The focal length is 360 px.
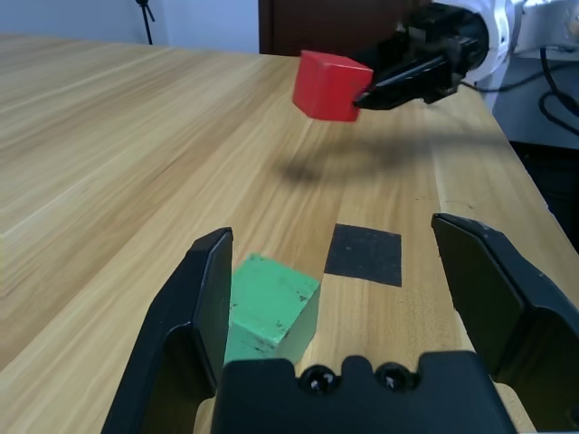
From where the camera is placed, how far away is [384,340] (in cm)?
19.0

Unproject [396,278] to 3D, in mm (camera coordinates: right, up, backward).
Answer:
(68, -39, -228)

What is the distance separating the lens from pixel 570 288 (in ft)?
0.737

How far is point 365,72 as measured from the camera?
9.55 inches

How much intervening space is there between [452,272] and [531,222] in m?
0.223

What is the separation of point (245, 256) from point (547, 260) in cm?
20.9

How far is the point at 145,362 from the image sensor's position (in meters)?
0.069

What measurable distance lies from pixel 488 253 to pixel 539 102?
2.125m

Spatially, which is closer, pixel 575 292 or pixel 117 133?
pixel 575 292

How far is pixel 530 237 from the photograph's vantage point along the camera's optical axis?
0.267 meters

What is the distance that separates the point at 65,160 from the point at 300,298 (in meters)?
0.296

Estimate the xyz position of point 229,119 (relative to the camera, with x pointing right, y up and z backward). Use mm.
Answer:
(-74, 120, -433)

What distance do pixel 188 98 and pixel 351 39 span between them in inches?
53.62

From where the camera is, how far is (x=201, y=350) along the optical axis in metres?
0.080

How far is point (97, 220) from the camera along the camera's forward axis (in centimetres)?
26.5

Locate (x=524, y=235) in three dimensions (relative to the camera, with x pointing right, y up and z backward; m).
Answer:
(0.178, -0.013, -0.269)

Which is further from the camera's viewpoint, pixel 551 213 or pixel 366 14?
pixel 366 14

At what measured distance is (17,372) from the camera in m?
0.167

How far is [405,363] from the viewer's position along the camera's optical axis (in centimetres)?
18.0

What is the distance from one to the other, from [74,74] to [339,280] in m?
0.571

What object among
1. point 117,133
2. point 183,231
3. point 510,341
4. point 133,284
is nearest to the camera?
point 510,341

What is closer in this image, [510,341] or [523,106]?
[510,341]

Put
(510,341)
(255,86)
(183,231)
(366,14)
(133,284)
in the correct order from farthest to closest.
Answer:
1. (366,14)
2. (255,86)
3. (183,231)
4. (133,284)
5. (510,341)
